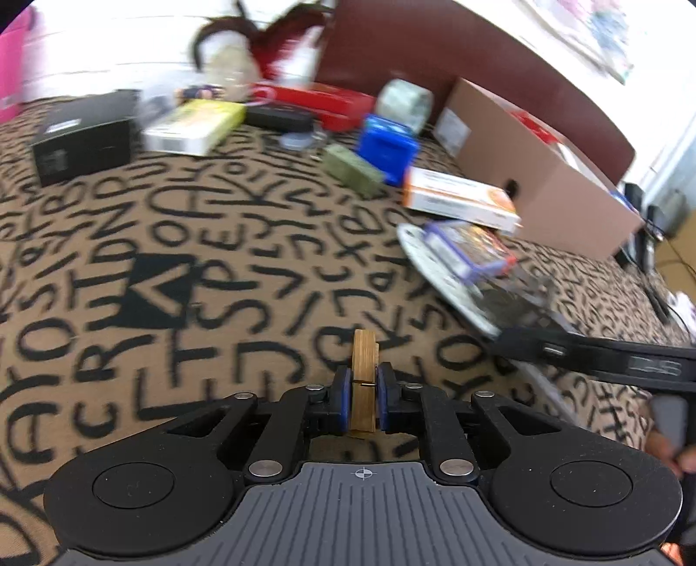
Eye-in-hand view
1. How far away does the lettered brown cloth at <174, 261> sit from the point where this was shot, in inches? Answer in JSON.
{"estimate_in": 6.8}
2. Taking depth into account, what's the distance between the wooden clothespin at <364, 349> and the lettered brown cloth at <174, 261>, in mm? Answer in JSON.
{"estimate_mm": 125}
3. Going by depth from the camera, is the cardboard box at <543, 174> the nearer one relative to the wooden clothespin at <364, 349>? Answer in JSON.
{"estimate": false}
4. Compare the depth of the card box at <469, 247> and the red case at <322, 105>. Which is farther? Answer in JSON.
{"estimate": "red case"}
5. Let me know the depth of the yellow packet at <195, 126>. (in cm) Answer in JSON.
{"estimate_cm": 24.1}
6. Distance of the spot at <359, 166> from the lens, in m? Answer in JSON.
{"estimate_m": 0.286}
